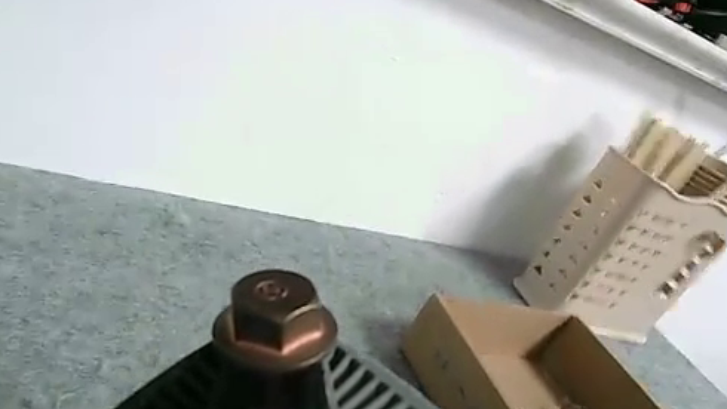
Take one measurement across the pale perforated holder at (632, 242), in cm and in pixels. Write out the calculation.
Physical size: about 14.2 cm
Edge pixels: (576, 195), (694, 279)
Size in the image = sqrt((694 - 576)^2 + (279 - 195)^2) = 145 px
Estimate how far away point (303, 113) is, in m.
0.525
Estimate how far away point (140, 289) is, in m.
0.414
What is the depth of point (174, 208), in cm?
50.5
